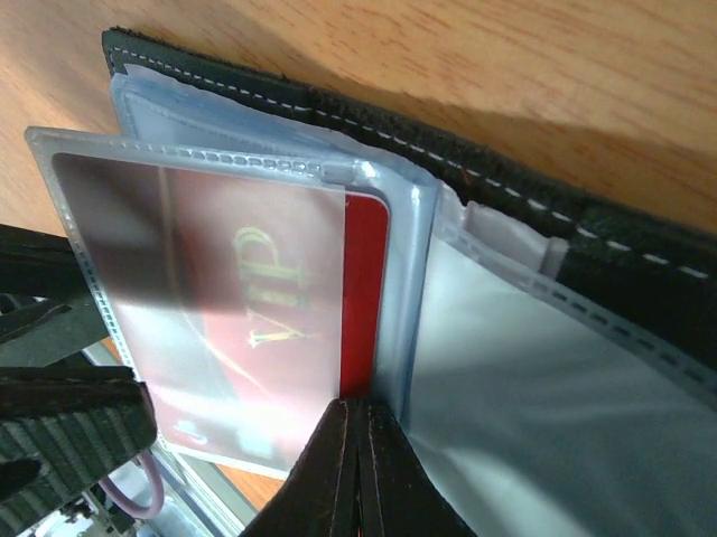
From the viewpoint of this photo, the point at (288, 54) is 2.7 in away.
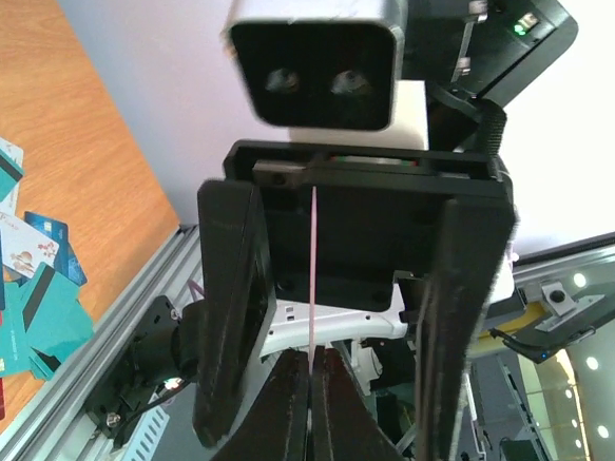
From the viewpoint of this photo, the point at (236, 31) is 3.9 in away.
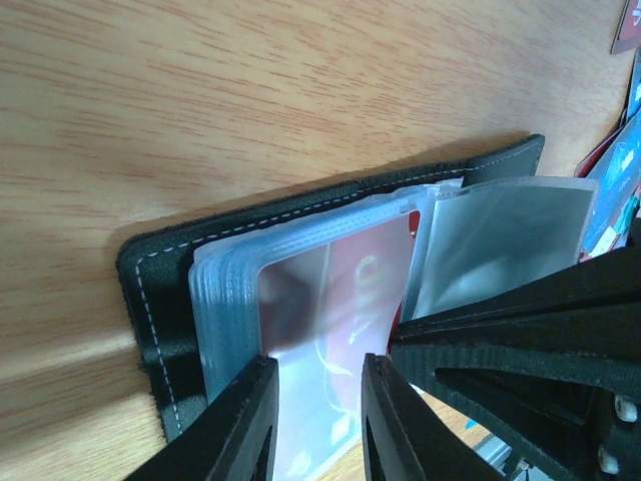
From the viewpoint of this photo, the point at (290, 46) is 3.0 in away.
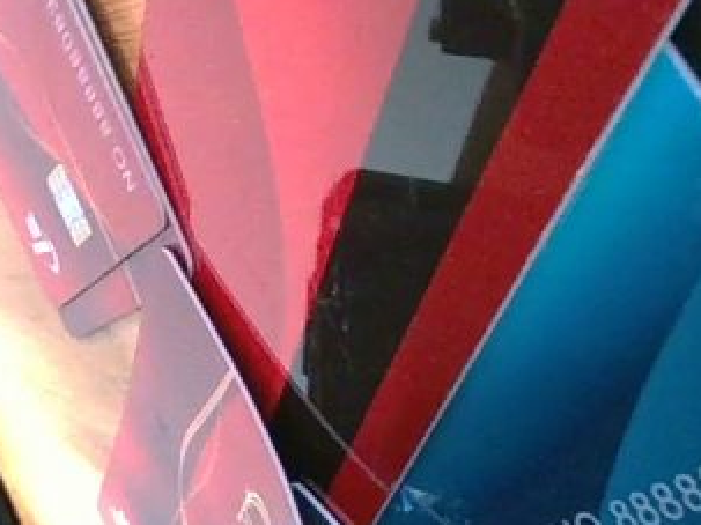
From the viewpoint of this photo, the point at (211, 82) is 3.5 in away.
